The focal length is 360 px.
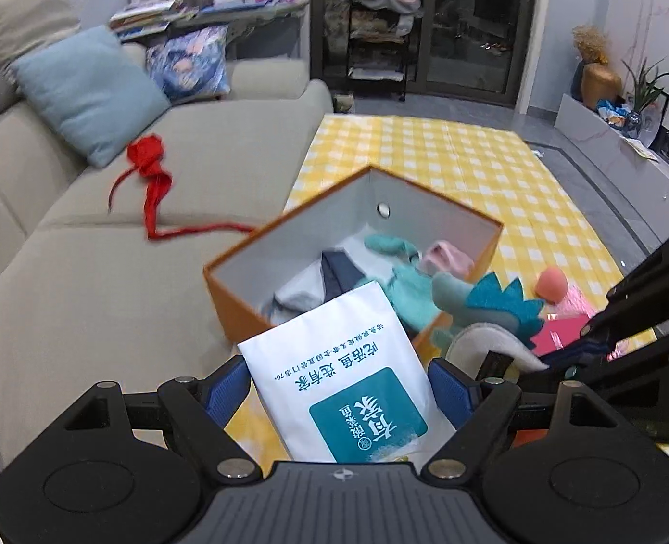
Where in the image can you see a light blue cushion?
(86,92)

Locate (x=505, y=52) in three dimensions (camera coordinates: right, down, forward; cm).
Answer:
(135.5, -176.6, 225.6)

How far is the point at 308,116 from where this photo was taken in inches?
38.90

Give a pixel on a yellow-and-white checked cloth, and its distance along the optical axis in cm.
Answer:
(437, 149), 82.2 cm

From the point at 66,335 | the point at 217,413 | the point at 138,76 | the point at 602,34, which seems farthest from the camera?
the point at 602,34

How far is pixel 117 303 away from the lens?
0.46 metres

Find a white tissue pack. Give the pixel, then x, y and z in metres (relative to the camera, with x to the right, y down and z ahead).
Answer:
(341, 376), at (0.003, 0.041, 0.137)

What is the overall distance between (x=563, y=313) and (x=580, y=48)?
8.277ft

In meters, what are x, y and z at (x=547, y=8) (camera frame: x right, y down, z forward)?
(1.553, -1.969, 1.773)

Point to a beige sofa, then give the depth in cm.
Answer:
(77, 294), 47.3 cm

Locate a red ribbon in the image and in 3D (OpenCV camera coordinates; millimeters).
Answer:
(151,183), at (-373, -181, 653)

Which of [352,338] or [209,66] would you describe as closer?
[352,338]

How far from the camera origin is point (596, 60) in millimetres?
1705

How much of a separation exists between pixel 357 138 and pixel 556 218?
50.0 centimetres

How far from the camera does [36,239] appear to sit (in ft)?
1.90

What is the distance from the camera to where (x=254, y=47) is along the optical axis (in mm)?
2167

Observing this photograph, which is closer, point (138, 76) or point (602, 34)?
point (138, 76)

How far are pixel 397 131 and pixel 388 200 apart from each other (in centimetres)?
45.8

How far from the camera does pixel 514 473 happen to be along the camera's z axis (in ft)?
0.17

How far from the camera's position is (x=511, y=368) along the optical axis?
0.17 metres

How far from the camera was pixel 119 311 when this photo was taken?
45.2cm

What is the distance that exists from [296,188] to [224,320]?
0.36 metres
